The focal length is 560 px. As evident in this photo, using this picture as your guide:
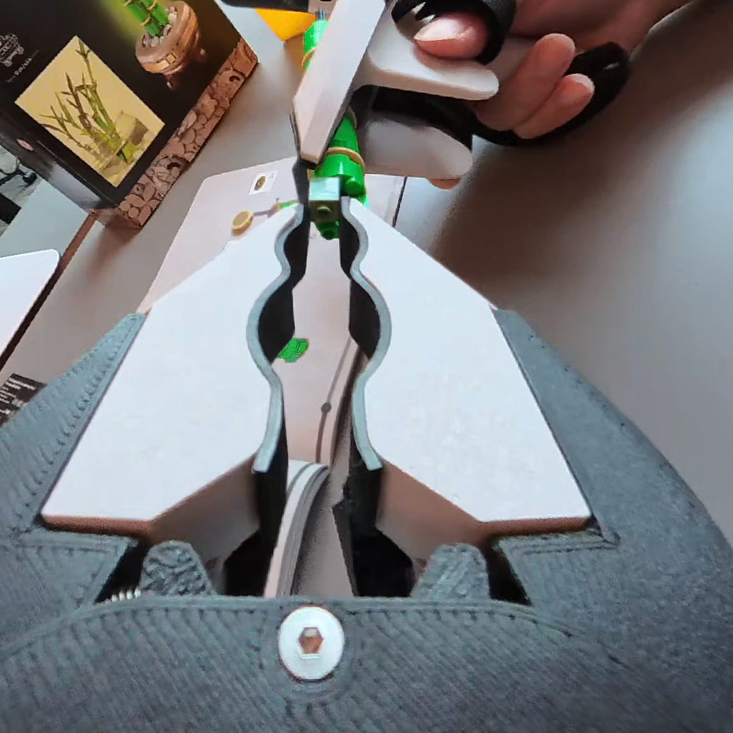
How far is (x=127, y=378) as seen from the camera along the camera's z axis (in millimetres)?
83

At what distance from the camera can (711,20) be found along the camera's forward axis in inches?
9.37

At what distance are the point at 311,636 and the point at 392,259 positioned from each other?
0.068 meters

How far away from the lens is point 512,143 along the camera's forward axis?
0.812 ft

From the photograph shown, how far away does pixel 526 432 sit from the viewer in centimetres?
7.9

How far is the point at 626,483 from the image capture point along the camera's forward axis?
0.074 metres

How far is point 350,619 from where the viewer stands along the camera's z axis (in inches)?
2.27

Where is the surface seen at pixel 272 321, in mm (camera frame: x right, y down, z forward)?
(-17, -9, 99)

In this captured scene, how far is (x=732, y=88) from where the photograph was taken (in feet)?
0.718

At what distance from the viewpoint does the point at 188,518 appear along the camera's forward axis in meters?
0.069

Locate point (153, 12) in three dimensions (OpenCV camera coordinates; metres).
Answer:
(-0.161, -0.265, 0.363)

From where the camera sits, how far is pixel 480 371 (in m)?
0.087

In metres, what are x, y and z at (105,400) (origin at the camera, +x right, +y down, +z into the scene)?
(-0.038, 0.004, 0.079)
